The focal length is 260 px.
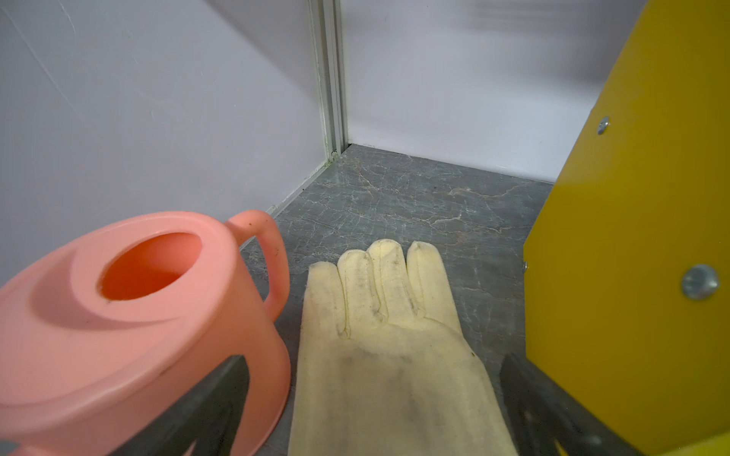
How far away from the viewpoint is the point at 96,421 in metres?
0.085

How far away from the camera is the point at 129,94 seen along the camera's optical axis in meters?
0.211

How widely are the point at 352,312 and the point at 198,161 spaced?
223mm

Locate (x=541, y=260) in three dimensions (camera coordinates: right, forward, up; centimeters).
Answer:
(14.7, 21.9, -2.9)

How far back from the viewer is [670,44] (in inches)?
4.74

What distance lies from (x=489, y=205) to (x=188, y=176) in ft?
1.167

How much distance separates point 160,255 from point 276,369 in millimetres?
92

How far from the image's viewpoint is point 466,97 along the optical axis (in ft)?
1.275

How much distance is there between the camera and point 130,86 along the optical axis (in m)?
0.211

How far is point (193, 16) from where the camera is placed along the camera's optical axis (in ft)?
0.788

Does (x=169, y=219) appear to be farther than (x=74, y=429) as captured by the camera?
Yes

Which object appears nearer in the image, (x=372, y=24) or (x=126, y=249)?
(x=126, y=249)

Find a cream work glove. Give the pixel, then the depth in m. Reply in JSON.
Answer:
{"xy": [387, 355], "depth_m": 0.192}

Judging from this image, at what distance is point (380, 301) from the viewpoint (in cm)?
22.7

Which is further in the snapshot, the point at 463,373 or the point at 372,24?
the point at 372,24

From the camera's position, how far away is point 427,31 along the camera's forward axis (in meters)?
0.363

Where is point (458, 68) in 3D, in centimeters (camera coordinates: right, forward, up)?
(13.0, 37.3, 21.1)

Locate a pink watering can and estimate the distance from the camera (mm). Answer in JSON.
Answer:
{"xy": [118, 315], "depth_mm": 98}

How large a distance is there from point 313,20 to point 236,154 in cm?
22.2
